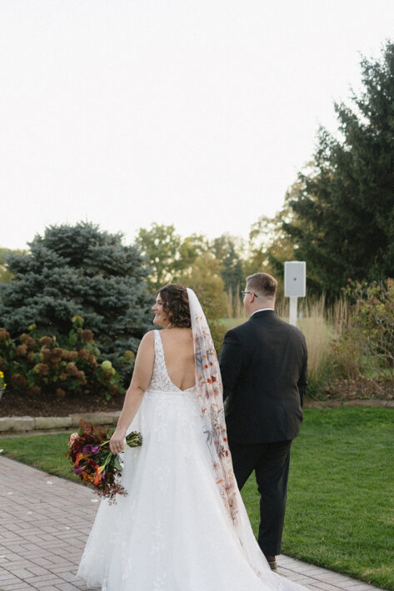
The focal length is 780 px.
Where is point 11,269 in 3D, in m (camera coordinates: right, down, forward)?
(-3.25, -0.46, 13.56)

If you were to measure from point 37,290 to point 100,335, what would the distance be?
135 centimetres

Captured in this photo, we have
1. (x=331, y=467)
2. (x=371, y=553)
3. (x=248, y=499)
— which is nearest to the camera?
(x=371, y=553)

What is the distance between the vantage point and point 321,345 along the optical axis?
13.5 m

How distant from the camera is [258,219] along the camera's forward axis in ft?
172

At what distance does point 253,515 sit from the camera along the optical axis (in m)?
6.72

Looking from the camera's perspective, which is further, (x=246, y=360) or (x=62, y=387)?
(x=62, y=387)

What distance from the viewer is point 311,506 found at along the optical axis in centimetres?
693

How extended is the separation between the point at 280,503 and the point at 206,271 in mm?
52479

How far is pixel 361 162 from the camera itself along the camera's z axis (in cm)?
2416

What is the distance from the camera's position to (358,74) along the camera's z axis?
2526 cm

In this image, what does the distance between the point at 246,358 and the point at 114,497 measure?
117 centimetres

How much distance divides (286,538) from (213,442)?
1.87 metres

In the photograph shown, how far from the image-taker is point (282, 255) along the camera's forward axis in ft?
117

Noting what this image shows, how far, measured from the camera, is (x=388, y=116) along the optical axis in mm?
24313

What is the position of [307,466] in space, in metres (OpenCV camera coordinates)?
(1.22, 1.89, 8.59)

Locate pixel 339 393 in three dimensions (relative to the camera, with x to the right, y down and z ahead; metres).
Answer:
(2.36, 1.62, 12.90)

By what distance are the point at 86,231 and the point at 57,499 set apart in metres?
7.26

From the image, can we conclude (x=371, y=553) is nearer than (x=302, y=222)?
Yes

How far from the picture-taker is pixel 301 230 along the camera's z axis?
26360mm

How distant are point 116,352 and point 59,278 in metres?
1.60

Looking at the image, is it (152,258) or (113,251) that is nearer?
(113,251)

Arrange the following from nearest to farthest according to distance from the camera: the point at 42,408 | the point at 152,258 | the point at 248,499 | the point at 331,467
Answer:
the point at 248,499, the point at 331,467, the point at 42,408, the point at 152,258
